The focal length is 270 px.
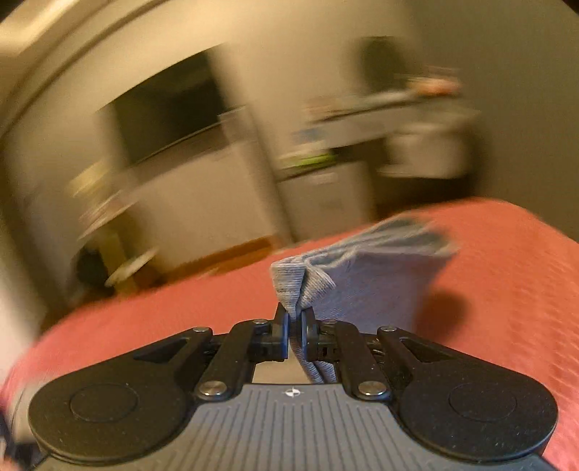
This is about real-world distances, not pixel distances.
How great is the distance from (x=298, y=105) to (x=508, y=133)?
56.71 inches

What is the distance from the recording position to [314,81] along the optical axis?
1746mm

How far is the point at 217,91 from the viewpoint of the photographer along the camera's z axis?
1.756m

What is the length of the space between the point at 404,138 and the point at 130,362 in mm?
1556

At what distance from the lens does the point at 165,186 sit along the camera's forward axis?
2094mm

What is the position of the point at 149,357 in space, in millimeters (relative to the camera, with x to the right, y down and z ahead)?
(-44, 34, 70)

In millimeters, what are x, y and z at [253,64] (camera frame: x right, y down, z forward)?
(-298, -1386, 1698)

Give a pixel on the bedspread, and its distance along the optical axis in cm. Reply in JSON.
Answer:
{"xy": [506, 290], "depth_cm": 29.2}

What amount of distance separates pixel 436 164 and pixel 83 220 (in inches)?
117.63

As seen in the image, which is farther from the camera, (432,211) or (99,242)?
(99,242)

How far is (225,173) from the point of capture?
81.60 inches

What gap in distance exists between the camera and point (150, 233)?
2.238 metres

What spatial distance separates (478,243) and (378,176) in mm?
1324

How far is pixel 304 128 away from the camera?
6.129 feet

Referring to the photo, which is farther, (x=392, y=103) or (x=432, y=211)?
(x=392, y=103)

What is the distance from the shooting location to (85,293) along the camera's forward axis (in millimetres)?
1959

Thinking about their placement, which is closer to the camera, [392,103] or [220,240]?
[392,103]

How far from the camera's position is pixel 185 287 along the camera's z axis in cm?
65.9

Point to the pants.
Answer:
(361,275)
